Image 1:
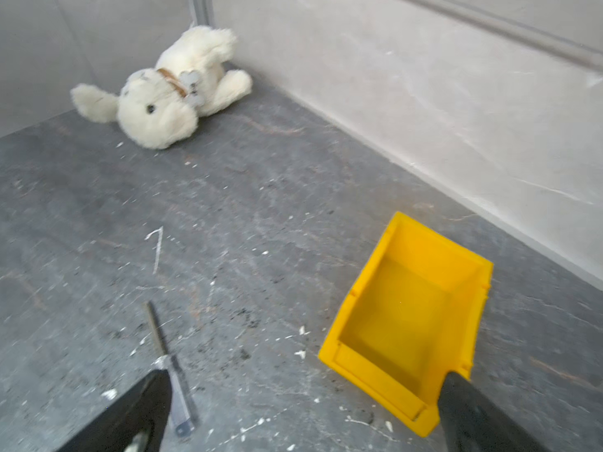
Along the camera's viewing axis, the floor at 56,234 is 0.389 m out.
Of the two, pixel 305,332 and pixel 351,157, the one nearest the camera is pixel 305,332.
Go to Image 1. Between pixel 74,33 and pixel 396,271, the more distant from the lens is pixel 74,33.
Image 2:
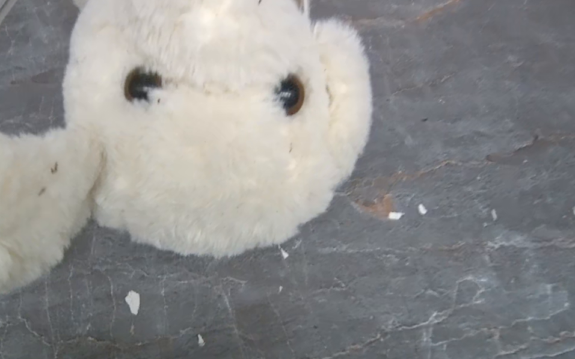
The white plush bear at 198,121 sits 0.137 m from the camera.
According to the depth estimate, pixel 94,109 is 0.139 m from the camera.
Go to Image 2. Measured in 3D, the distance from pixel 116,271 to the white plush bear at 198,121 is 0.083 m.
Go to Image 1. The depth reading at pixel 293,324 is 0.337 m.
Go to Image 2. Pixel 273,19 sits 0.143 m from the camera.
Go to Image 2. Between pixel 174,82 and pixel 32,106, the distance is 0.152 m.
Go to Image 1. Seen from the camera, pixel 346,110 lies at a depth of 0.564 m.
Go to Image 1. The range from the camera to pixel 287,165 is 0.488 m.
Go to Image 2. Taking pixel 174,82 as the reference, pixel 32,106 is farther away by 0.095 m.
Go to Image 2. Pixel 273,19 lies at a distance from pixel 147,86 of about 0.048 m.
